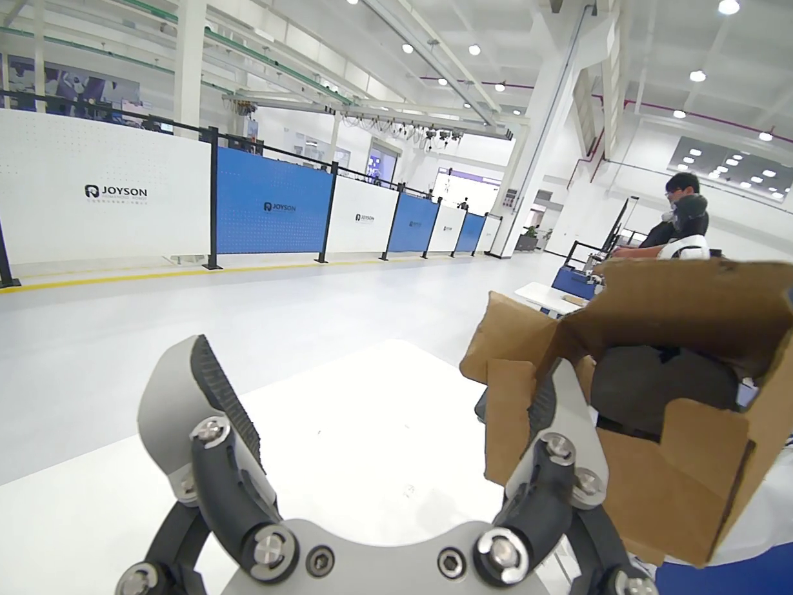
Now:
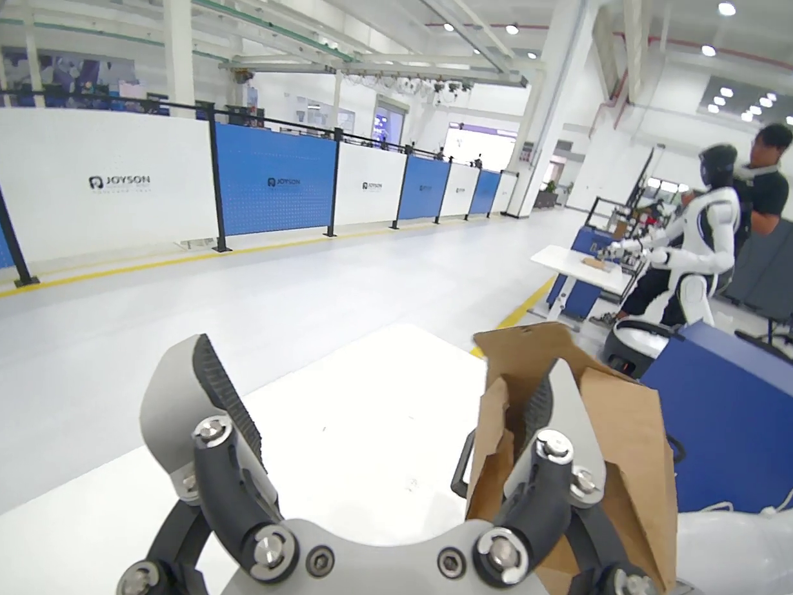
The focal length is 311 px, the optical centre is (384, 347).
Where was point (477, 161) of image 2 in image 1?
[463, 204]
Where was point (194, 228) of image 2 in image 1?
[187, 243]
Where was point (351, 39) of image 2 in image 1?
[351, 84]
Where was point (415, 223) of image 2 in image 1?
[403, 256]
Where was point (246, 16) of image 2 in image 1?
[253, 53]
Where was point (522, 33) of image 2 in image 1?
[509, 91]
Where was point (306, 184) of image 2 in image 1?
[301, 211]
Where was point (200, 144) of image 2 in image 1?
[201, 164]
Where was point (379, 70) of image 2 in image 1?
[376, 115]
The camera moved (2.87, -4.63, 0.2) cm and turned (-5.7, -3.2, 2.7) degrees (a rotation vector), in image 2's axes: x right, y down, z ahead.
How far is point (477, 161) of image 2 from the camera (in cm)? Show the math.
Same point in image 1: (463, 204)
Lens distortion: small
Without the rotation = (463, 204) rotated by (5.7, 3.2, -2.7) degrees = (479, 158)
Shift in y = 158 - 161 = -3 px, too small to triangulate
Depth ~ 571.8 cm
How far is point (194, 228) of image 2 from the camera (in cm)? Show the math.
Same point in image 1: (187, 243)
Lens distortion: small
Without the rotation = (187, 243) rotated by (5.7, 3.2, -2.7) degrees = (198, 221)
Shift in y = 221 - 228 = -7 px, too small to triangulate
Depth ~ 264.6 cm
